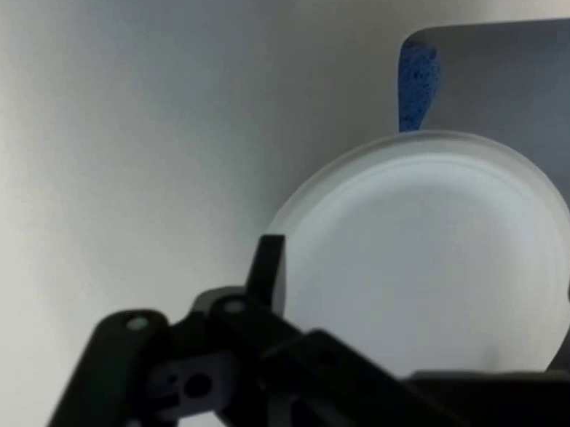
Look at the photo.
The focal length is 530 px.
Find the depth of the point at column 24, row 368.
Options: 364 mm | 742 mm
364 mm
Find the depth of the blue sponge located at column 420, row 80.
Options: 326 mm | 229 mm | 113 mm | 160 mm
326 mm
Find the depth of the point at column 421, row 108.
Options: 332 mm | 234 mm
332 mm
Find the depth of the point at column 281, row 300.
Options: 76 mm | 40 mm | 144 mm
144 mm
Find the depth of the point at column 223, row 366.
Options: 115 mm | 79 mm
115 mm
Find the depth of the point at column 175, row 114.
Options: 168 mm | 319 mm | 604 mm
319 mm
